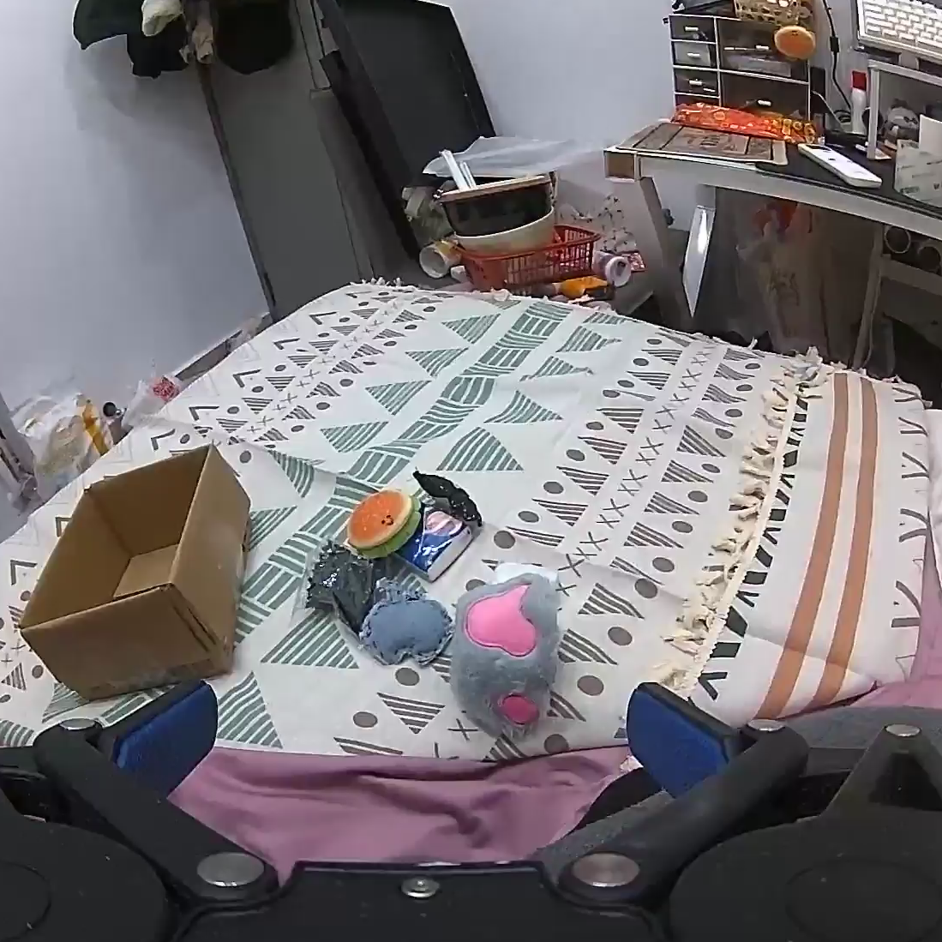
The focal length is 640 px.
(1) For my lab report, what is the width of the grey-blue plush toy seen at <503, 660>? No need to be exact. Don't use digits.
Solution: Six centimetres
(2) Please, the length of the grey-blue plush toy seen at <503, 660>? No need to be exact. Don't use digits.
Solution: Ten centimetres
(3) Between the grey-blue plush toy seen at <503, 660> and the cardboard box, which is at greater depth?
Solution: The cardboard box
